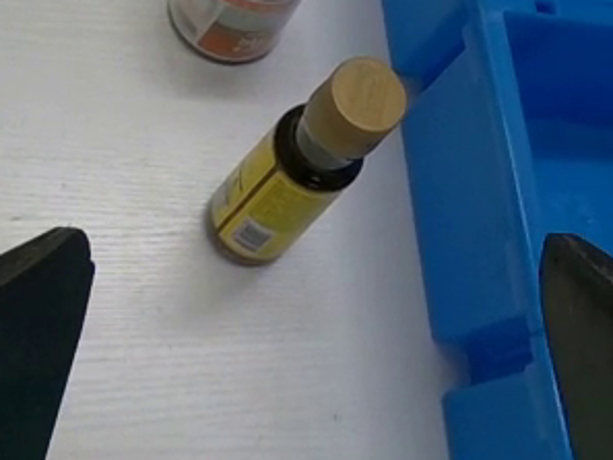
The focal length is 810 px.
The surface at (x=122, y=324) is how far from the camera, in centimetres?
37.1 cm
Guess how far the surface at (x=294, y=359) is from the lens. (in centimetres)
39.2 cm
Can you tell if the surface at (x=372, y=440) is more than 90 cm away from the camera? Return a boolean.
false
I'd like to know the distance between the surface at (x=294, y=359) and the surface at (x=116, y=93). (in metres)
0.156 m
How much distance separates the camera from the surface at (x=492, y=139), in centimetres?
35.6 cm
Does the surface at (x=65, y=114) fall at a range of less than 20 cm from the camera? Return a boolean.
false
